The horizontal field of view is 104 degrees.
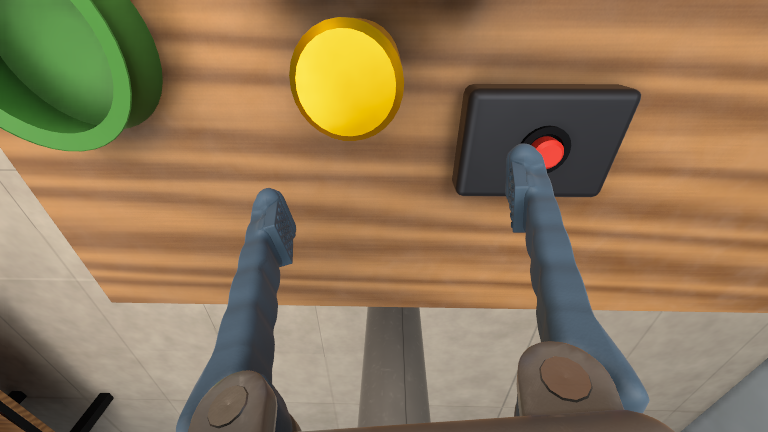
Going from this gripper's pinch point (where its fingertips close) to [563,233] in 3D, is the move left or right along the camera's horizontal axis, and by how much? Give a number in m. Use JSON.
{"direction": "right", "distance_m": 0.056}

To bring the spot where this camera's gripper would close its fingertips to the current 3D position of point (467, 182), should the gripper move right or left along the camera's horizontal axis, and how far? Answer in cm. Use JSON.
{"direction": "right", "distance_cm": 7.3}

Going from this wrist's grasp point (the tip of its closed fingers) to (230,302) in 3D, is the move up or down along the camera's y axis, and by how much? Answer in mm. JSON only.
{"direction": "down", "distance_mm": 46}

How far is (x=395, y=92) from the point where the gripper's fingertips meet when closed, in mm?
60

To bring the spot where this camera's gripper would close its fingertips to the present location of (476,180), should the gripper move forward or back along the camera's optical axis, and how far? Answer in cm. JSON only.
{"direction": "forward", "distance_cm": 10.7}

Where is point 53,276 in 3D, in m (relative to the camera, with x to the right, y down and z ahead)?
(-1.663, 0.304, 1.515)

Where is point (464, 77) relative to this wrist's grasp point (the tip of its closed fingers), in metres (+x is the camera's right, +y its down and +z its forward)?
(0.066, -0.108, 0.091)

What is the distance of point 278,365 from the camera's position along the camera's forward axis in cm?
190.5

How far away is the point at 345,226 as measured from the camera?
357mm

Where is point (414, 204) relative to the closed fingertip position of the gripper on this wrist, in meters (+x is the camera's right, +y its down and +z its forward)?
(0.029, 0.002, 0.163)

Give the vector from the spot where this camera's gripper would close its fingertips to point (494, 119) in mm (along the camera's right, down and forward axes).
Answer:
(87, -66, 76)

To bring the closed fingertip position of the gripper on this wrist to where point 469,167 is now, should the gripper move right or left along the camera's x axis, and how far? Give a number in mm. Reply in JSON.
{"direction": "right", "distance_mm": 73}

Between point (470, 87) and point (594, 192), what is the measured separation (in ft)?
0.515

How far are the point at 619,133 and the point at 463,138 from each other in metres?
0.130

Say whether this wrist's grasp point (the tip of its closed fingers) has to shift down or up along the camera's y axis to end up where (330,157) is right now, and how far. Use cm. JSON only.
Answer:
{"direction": "up", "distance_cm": 4.6}

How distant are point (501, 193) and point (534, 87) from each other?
0.095m

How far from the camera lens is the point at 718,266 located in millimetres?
379

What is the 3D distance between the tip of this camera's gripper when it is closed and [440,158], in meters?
0.149

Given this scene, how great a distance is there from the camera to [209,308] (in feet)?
5.324

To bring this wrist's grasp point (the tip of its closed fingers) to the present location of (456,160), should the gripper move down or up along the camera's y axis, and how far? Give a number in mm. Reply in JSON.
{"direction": "up", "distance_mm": 39}
